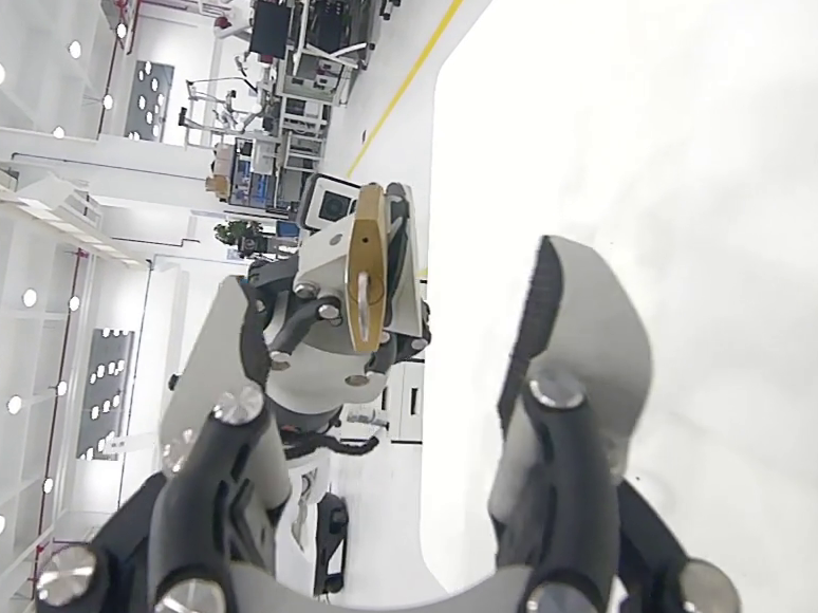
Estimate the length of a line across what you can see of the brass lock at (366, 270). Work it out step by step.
Real span ≈ 5.7 cm
Edge pixels: (366, 186), (366, 352)
Span in pixels = 352 − 186 = 166 px
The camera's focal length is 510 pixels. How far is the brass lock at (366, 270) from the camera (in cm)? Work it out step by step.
Distance = focal length × real span / span in pixels = 510 × 5.7 / 166 = 17.5 cm
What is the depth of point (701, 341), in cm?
23.2
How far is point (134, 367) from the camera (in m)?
6.082
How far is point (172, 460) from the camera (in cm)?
8.5
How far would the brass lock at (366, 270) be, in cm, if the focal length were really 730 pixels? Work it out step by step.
Distance = focal length × real span / span in pixels = 730 × 5.7 / 166 = 25.1 cm
